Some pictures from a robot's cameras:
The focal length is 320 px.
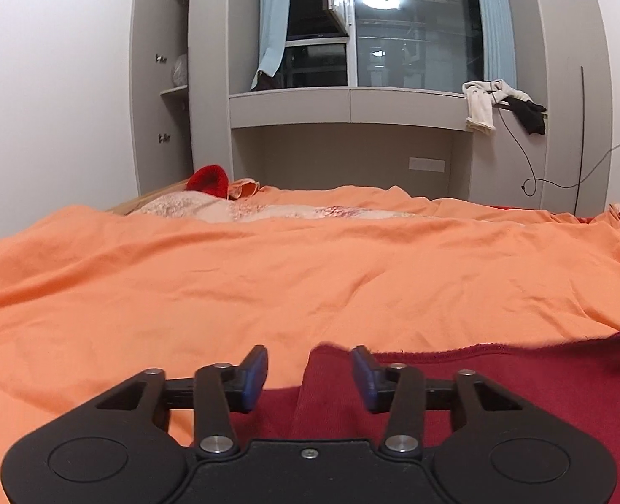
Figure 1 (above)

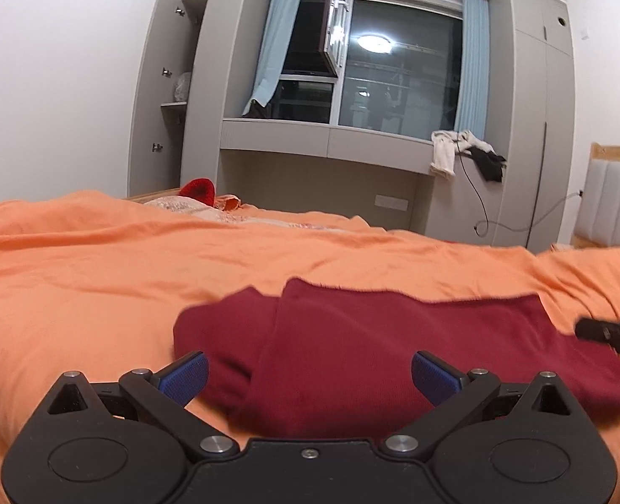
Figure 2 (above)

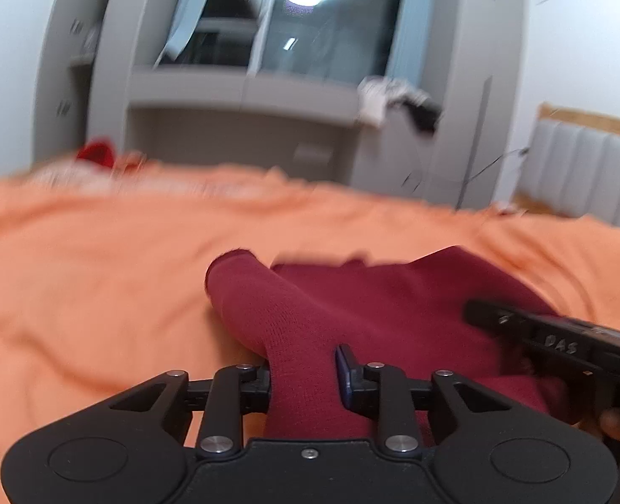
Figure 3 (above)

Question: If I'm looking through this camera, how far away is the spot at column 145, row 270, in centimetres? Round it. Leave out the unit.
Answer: 31

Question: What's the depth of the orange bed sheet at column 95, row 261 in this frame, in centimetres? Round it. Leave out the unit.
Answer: 30

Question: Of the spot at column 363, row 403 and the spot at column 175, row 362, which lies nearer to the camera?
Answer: spot at column 363, row 403

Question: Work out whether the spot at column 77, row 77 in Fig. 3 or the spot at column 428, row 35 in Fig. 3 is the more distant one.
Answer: spot at column 428, row 35 in Fig. 3

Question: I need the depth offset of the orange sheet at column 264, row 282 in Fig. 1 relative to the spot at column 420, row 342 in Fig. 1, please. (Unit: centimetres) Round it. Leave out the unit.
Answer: 11

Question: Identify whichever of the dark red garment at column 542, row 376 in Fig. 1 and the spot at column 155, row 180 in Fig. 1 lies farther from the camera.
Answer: spot at column 155, row 180 in Fig. 1

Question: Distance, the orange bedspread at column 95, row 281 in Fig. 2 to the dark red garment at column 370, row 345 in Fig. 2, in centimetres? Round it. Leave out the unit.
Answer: 33

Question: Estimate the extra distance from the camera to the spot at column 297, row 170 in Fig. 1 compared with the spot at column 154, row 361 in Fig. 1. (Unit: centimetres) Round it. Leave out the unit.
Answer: 205

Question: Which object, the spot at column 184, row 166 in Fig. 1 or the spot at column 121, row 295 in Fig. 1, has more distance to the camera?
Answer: spot at column 184, row 166 in Fig. 1

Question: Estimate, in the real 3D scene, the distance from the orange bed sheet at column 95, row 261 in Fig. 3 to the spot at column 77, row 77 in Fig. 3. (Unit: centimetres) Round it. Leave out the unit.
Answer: 209

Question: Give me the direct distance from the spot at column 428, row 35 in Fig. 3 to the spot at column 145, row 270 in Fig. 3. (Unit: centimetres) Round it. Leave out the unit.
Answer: 240

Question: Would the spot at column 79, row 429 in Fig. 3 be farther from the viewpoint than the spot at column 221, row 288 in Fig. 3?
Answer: nope

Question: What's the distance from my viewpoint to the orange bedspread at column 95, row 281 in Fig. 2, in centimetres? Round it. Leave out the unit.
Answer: 33

